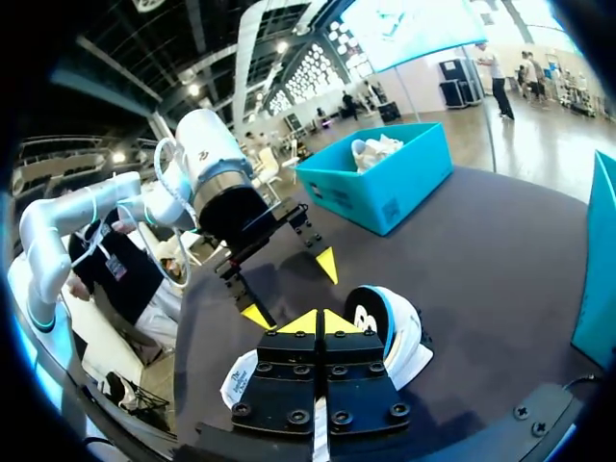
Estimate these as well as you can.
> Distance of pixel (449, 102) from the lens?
3.484m.
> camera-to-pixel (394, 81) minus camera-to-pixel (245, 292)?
3.888m.
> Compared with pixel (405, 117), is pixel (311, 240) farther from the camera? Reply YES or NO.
NO.
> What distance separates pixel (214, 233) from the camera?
0.193m.
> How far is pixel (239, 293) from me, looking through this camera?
0.213m.
